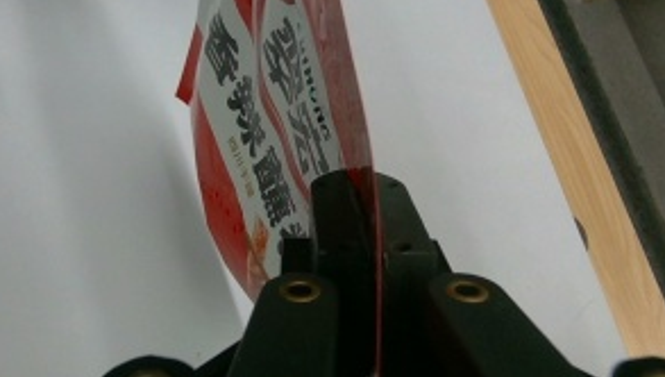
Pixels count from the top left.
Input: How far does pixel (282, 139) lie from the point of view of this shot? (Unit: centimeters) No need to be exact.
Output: 15 centimeters.
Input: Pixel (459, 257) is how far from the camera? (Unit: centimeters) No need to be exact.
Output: 38 centimeters.
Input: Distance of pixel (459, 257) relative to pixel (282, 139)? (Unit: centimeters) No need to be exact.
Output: 27 centimeters.
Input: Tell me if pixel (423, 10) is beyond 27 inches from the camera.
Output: No.
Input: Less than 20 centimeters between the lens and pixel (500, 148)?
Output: No.
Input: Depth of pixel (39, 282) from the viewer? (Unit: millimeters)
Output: 276 millimeters.
